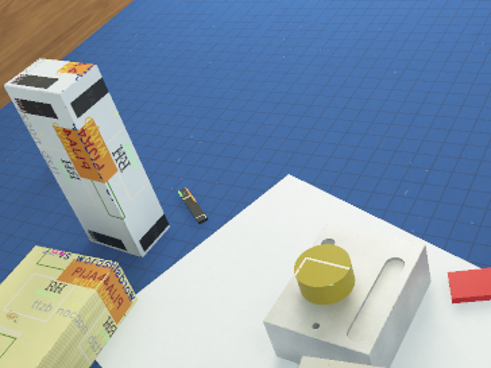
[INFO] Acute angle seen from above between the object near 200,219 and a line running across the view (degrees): 65
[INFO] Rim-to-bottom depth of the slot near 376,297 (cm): 0.3
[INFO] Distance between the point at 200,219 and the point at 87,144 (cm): 15.5
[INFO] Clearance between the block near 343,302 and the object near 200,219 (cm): 15.4
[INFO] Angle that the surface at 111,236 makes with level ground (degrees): 90
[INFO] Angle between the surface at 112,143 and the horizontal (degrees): 90
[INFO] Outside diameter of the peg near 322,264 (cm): 4.4
